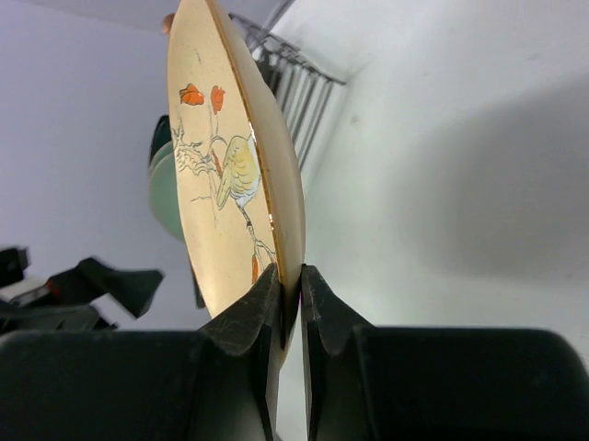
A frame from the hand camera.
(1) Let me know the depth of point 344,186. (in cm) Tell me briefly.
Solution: Relative to the camera, point 344,186 sits at a depth of 42.5 cm.
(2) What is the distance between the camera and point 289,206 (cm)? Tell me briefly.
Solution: The distance between the lens and point 289,206 is 12.9 cm.
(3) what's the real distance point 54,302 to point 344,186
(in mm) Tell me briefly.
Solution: Straight-line distance, point 54,302 to point 344,186: 345 mm.
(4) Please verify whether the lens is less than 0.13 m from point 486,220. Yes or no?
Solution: No.
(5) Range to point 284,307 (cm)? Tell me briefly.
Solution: From where the picture was taken, point 284,307 is about 11.9 cm away.
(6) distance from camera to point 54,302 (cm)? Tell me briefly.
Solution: The estimated depth of point 54,302 from the camera is 38.8 cm.
